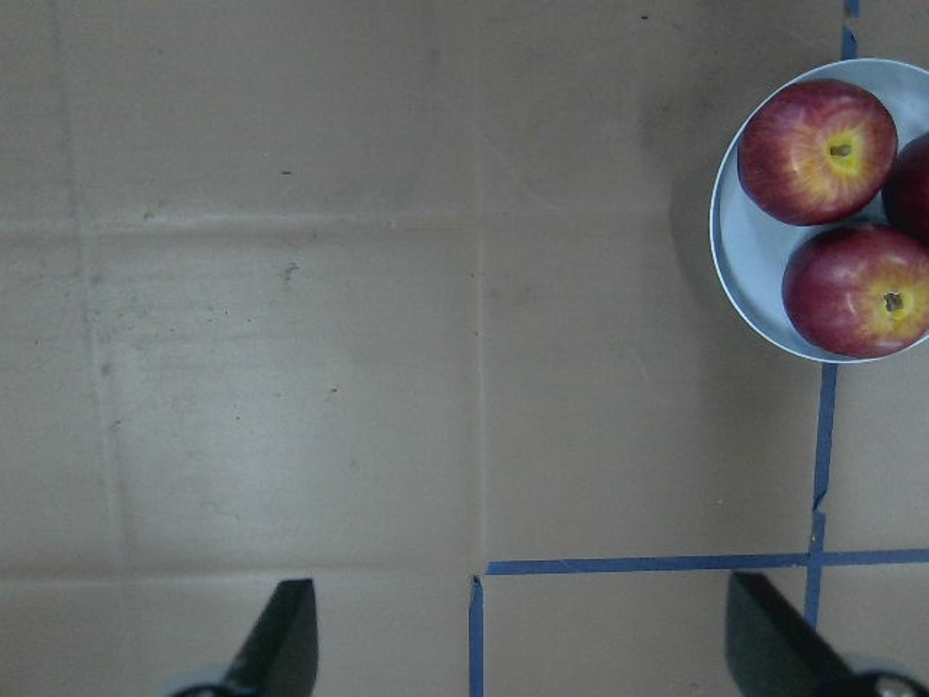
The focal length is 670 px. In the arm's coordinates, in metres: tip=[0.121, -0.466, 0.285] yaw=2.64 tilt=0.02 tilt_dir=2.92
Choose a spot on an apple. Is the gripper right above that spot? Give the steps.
Apple: pixel (817, 148)
Where the gripper would land: (482, 395)
Error right in the image ≈ 0.177 m
Error up in the image ≈ 0.141 m
Image right, in the arm's axes = (cos(yaw), sin(yaw)) = (cos(2.64), sin(2.64)) = (-0.877, 0.481)
Image up, in the arm's axes = (-sin(yaw), cos(yaw)) = (-0.481, -0.877)
Move = error right × image right + error up × image up = 0.177 × (-0.877, 0.481) + 0.141 × (-0.481, -0.877) = (-0.223, -0.039) m
New position = tip + move = (0.121, -0.466) + (-0.223, -0.039) = (-0.102, -0.505) m
Length of the move = √((-0.223)² + (-0.039)²) = 0.226 m
Lined up (within 0.02 m)? 0.226 ≥ 0.02, so no
